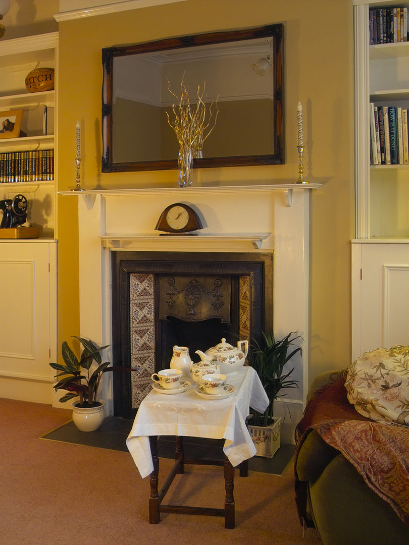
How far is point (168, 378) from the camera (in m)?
2.18
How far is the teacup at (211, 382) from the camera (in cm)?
211.5
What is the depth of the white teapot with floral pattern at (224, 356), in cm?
241.4
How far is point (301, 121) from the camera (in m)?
2.85
